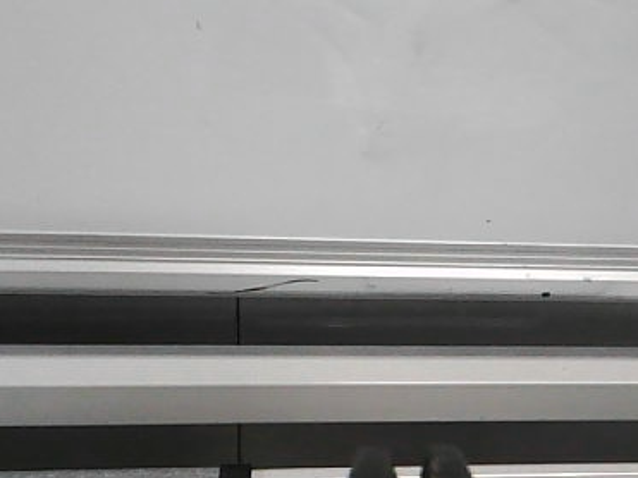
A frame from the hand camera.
Relative to the camera, the point at [391, 90] sits at a depth of 0.232 metres.
Comparing the point at [35, 337] with the board near [411, 62], the nearer to the camera is the board near [411, 62].
A straight line from the point at [391, 90] to the board near [411, 62] would be 0.009 metres long.
The estimated depth of the point at [398, 188] from the camera is 0.249 metres.
Between the point at [484, 415] and the point at [86, 23], the nearer to the camera turns out to be the point at [86, 23].
